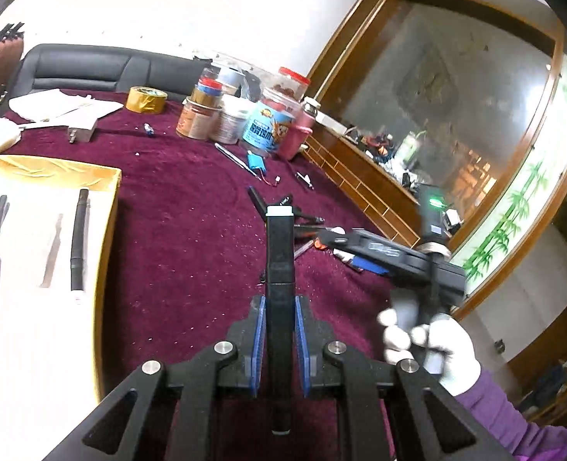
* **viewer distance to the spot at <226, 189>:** 14.9 inches.
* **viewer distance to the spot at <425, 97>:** 40.4 inches.
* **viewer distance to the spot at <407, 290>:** 8.6 inches.
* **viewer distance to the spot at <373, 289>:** 14.8 inches.
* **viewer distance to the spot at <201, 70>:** 48.5 inches.
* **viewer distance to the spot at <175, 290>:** 7.7 inches.
